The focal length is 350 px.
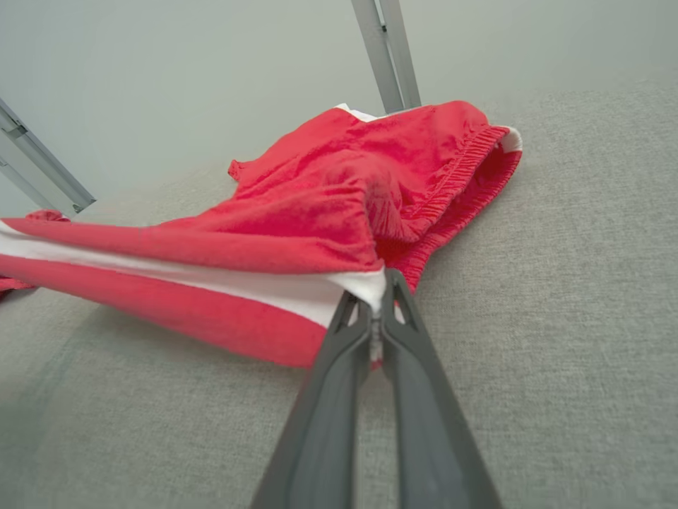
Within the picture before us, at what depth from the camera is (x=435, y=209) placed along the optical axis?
0.19 metres

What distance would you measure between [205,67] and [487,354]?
2.658 ft

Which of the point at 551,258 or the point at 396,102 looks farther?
the point at 396,102

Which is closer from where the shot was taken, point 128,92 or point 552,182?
point 552,182

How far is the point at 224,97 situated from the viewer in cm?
77.8

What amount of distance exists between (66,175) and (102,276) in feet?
3.83

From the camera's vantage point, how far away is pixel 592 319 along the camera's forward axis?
0.14m

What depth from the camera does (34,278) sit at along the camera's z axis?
0.667ft

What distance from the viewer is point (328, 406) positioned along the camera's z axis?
0.06 meters

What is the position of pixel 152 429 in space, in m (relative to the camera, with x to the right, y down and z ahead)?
(-0.105, 0.098, 0.201)

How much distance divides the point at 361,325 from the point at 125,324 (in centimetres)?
26.1

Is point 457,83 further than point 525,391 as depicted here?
Yes

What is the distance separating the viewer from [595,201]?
0.607 feet

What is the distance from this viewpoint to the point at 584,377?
0.13m

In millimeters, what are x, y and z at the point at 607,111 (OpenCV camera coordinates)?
(201, -107, 243)

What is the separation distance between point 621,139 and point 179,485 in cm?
32.8

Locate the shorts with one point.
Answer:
(336, 205)

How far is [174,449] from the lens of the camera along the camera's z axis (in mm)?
187
